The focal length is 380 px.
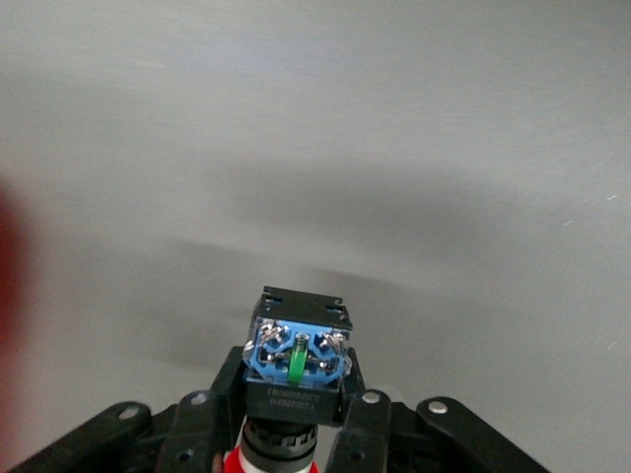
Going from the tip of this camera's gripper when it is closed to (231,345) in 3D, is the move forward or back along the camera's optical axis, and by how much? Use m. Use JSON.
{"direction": "forward", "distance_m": 0.060}

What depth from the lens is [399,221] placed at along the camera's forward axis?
0.655 feet

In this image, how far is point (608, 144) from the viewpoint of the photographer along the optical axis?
0.189 metres

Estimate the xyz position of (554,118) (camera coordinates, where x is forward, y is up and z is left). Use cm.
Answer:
(18.4, 5.9, -11.5)

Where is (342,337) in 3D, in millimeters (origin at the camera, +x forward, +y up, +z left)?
(126, -32, -8)

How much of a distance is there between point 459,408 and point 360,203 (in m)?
0.112

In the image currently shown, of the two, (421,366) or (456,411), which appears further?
(421,366)

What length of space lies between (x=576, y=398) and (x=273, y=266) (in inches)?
8.28

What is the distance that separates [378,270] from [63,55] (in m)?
0.183

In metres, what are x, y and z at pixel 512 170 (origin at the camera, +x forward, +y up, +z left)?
(0.192, 0.035, -0.098)

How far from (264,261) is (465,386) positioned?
0.148 metres

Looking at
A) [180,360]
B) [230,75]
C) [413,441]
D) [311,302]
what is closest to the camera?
[413,441]

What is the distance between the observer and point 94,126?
0.182m

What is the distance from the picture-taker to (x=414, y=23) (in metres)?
0.170

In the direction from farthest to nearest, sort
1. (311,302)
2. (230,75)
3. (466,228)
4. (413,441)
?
(466,228) → (230,75) → (311,302) → (413,441)

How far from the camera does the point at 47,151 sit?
0.186 metres

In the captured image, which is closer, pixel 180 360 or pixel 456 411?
pixel 456 411

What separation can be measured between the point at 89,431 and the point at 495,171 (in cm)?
19.6

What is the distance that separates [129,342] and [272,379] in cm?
14.1

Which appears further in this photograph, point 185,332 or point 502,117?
point 185,332

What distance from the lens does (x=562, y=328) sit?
224mm

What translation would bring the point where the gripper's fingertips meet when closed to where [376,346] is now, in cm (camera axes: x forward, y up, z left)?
(6.1, 0.0, -4.4)

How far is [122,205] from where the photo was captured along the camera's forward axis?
19.5 cm

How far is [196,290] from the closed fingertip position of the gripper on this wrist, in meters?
0.082

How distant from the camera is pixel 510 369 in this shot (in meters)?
0.233

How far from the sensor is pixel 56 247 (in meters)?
0.202

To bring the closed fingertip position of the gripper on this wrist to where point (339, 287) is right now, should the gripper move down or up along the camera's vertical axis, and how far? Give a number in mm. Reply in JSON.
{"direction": "up", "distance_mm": 37}
